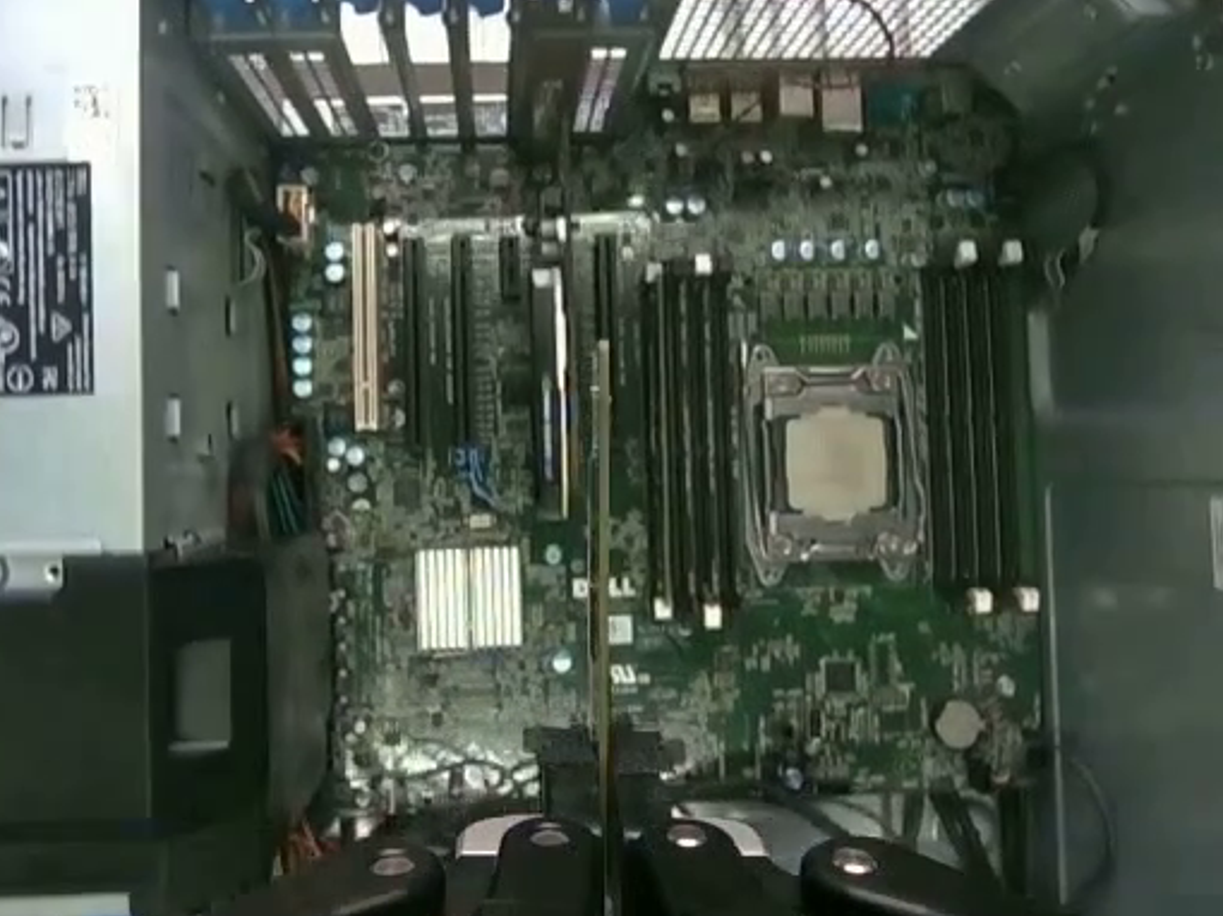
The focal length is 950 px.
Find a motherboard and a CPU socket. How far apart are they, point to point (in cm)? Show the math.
Motherboard: at (806, 557), depth: about 40.4 cm
CPU socket: at (833, 473), depth: about 40.4 cm
Difference in the image plane: about 3.7 cm
Depth difference = 40.4 - 40.4 = 0.0 cm
Distance = sqrt(difference in the image plane^2 + depth difference^2) = sqrt(3.7^2 + 0.0^2) = 3.7 cm
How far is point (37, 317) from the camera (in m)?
0.257
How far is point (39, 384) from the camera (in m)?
0.256
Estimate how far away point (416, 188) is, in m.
0.411
